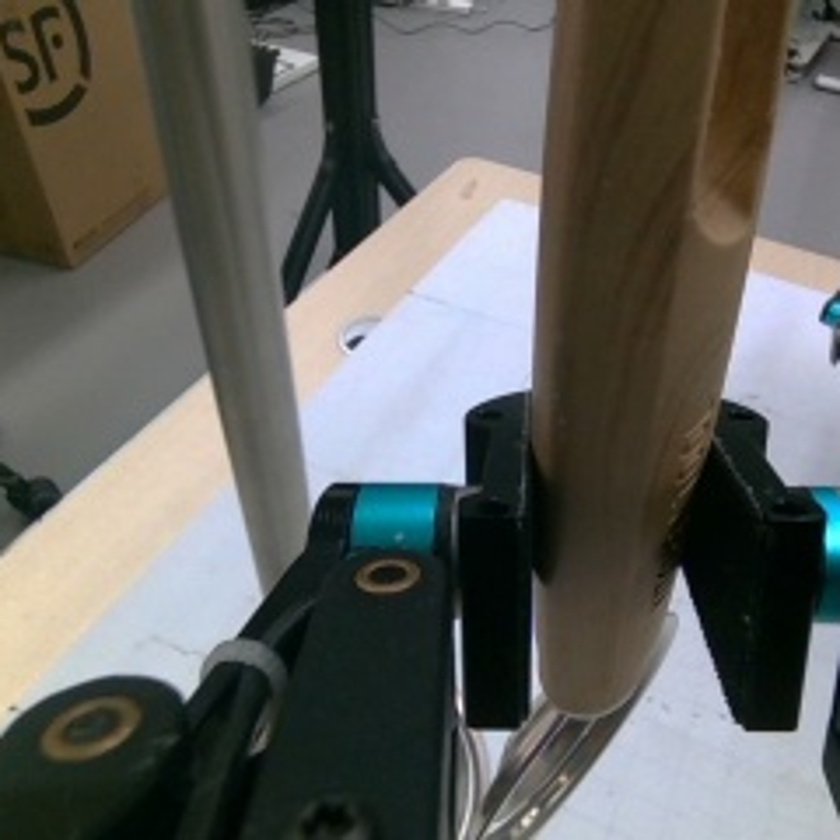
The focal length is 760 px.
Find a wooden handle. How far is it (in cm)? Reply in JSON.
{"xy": [666, 68], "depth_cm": 6.2}
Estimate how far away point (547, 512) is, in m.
0.091
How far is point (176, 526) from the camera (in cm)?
45.7
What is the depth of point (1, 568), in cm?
43.3
